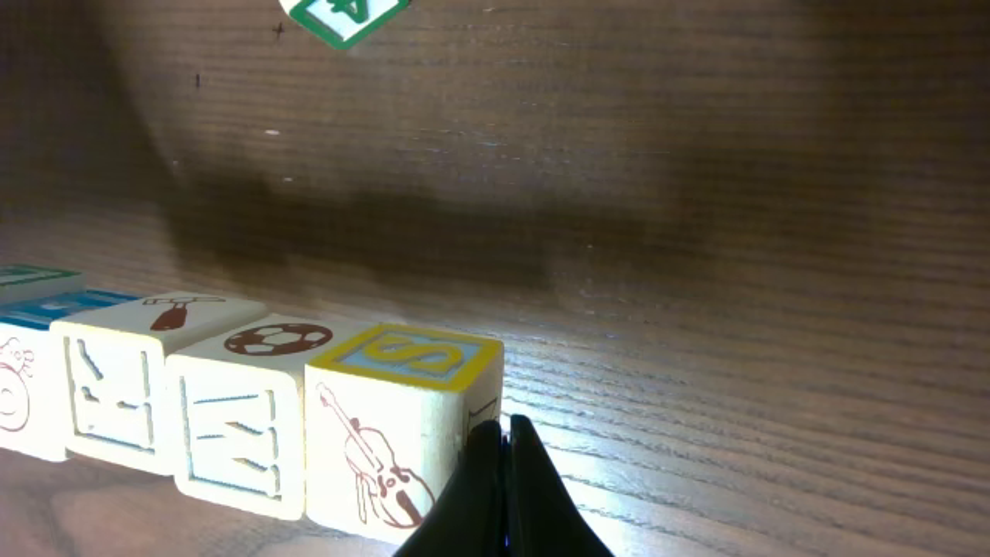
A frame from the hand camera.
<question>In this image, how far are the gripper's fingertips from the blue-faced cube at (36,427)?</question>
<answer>roughly 0.107 metres</answer>
